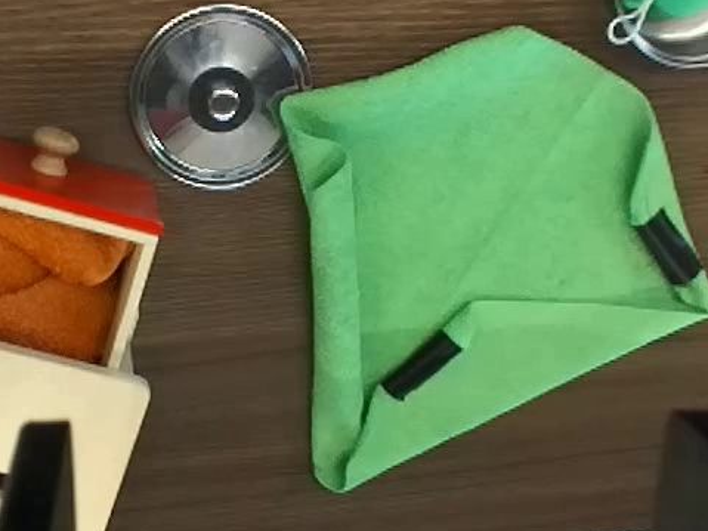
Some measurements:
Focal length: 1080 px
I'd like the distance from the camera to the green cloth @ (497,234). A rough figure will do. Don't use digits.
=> sixty-four centimetres
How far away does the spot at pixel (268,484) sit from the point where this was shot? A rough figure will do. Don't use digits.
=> sixty-eight centimetres
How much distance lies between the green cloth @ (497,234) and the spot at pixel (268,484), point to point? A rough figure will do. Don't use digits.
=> twenty-one centimetres
